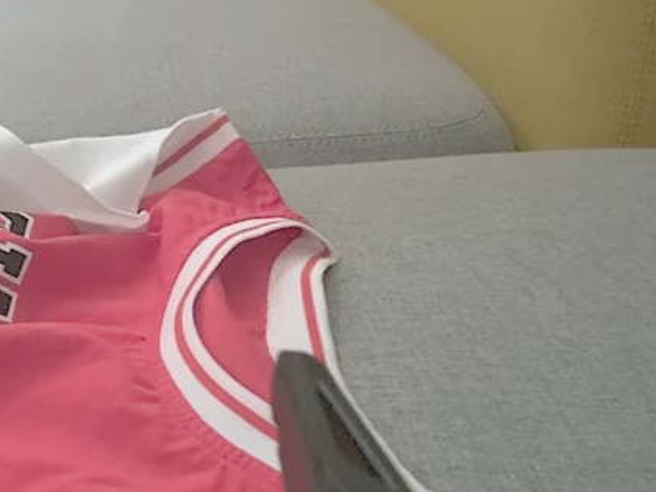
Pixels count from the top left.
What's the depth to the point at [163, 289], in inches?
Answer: 11.2 in.
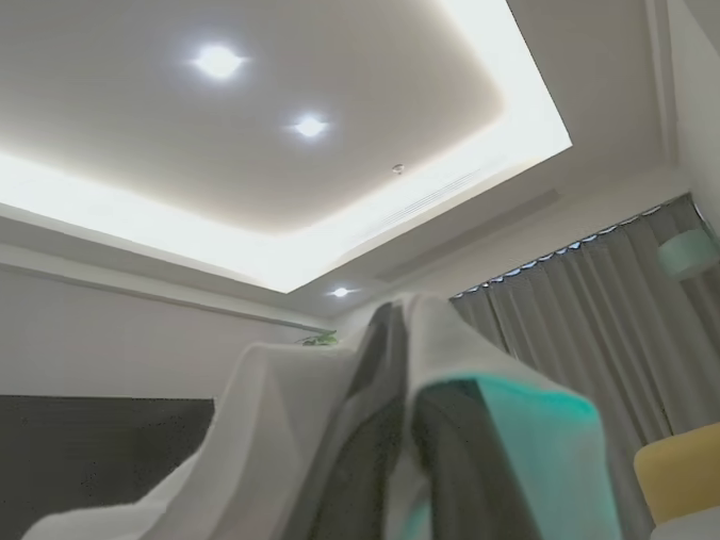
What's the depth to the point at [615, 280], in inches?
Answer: 137.2 in.
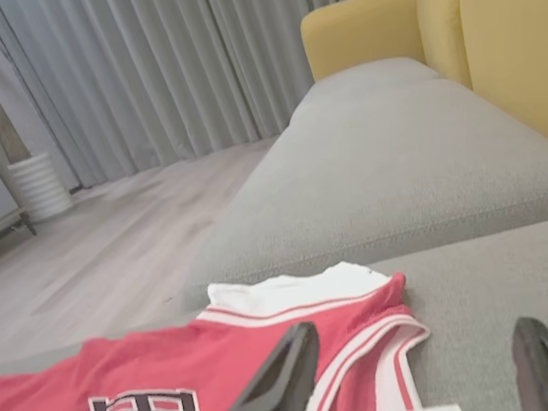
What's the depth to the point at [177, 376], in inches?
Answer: 12.3 in.
